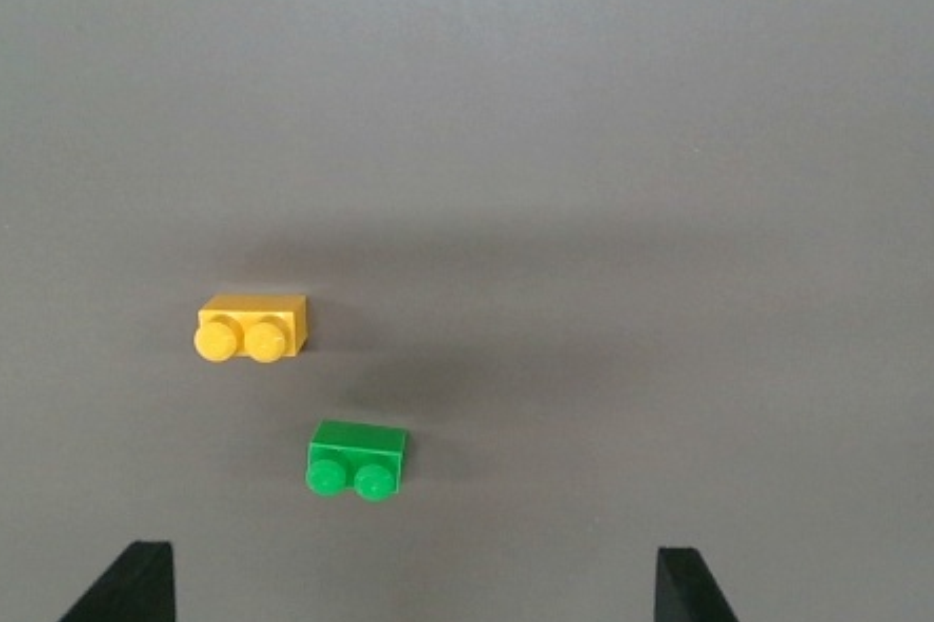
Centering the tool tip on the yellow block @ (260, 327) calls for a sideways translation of 122 millimetres left.
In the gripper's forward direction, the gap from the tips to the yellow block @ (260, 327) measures 348 millimetres.
